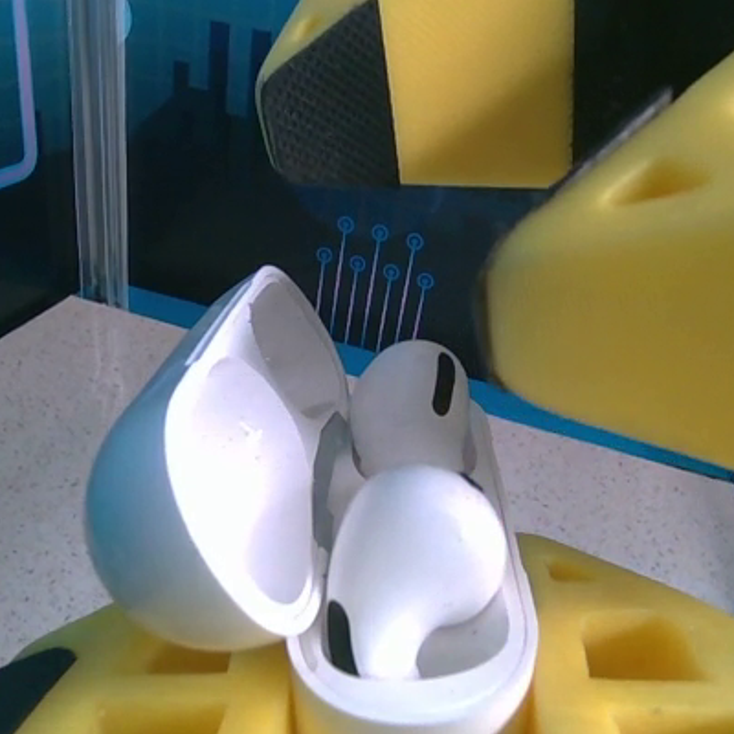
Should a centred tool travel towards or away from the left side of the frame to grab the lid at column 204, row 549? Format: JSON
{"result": "towards"}
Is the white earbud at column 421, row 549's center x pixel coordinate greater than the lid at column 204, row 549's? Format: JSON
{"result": "yes"}
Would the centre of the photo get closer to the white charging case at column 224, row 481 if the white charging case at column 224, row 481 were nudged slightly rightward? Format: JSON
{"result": "yes"}
